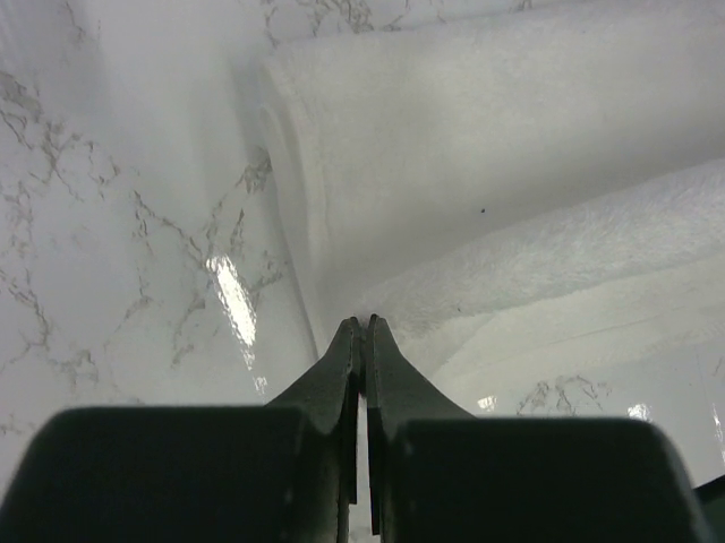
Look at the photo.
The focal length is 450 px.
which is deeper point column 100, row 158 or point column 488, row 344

point column 488, row 344

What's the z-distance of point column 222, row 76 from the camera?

22.3 cm

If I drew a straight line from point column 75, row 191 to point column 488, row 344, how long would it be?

23.2 cm

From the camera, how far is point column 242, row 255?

23.4 cm

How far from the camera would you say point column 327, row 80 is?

22.6 cm

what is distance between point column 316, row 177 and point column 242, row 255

5.7 cm

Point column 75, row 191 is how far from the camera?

21.7 cm

